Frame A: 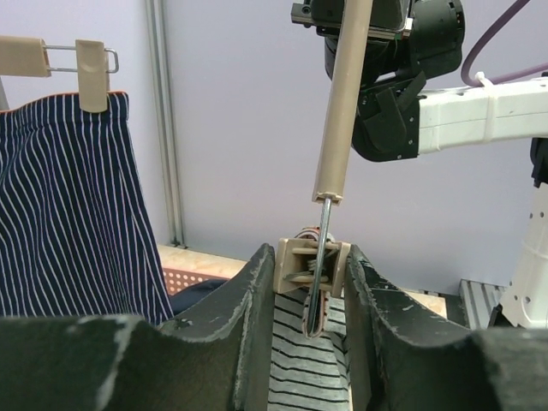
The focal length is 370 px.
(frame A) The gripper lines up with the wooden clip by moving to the left.
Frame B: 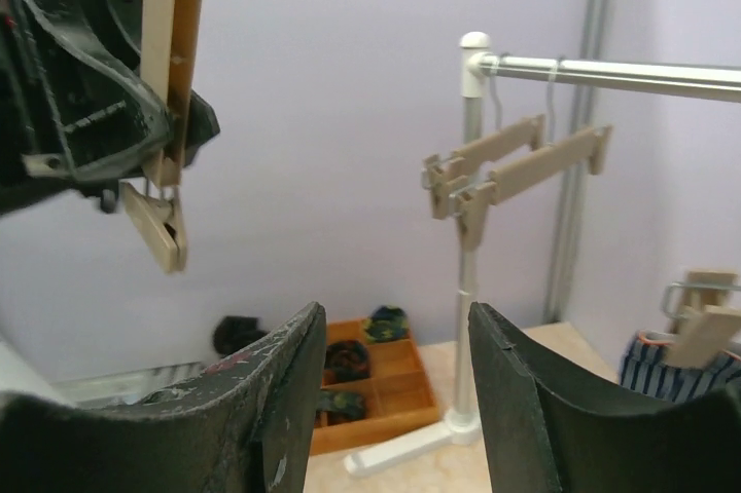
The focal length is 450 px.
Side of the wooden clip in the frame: right.
